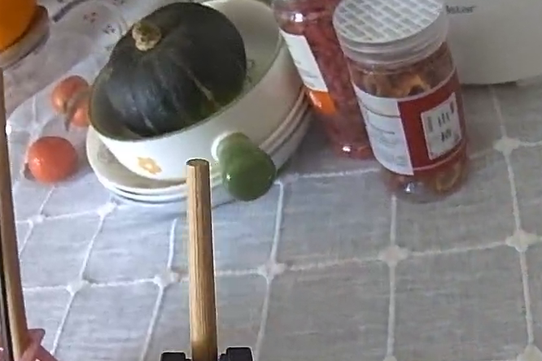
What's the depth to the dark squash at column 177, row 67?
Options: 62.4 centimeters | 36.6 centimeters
36.6 centimeters
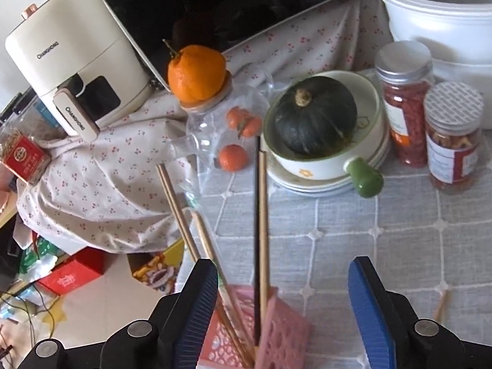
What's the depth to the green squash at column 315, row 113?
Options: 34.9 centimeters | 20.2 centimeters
34.9 centimeters
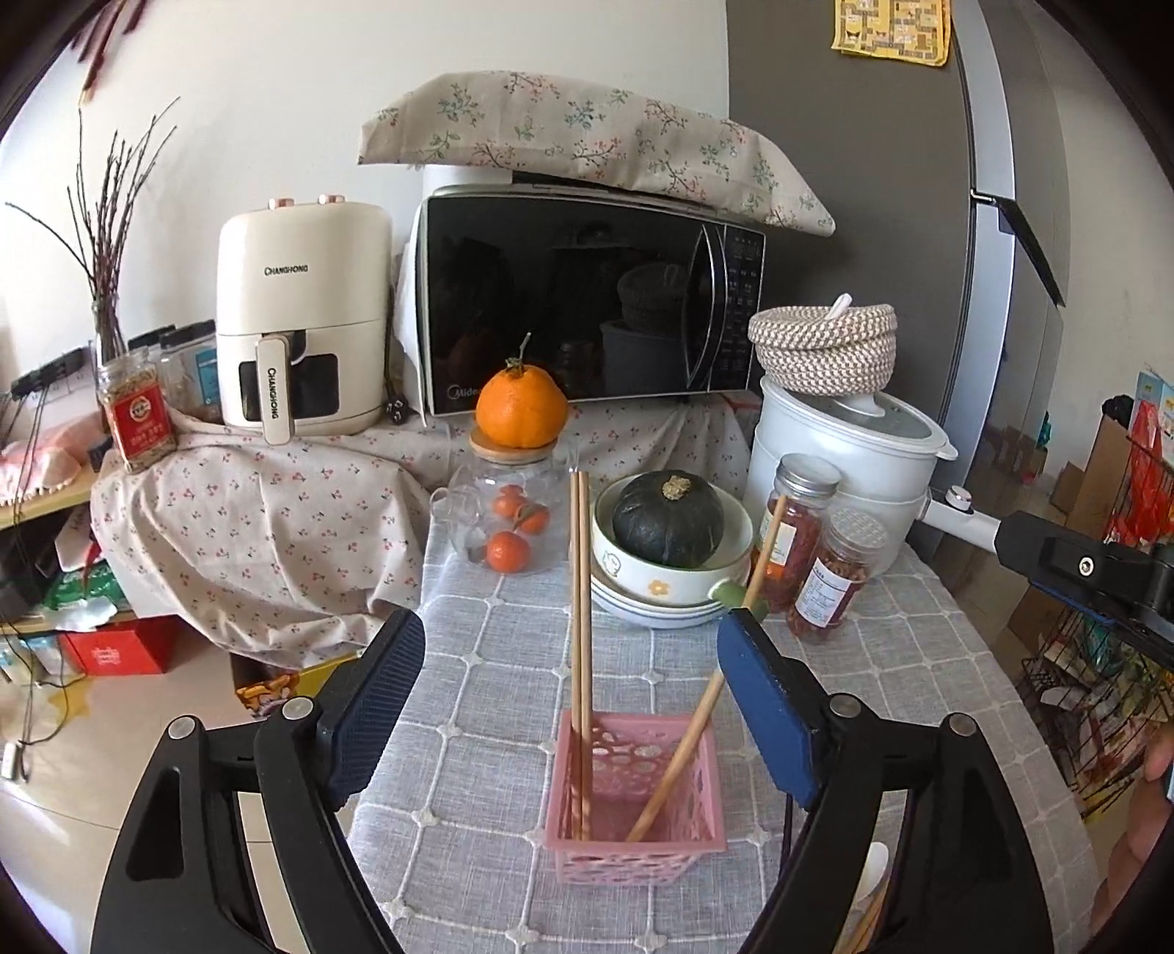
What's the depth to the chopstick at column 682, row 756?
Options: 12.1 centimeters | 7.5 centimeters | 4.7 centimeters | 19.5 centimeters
19.5 centimeters
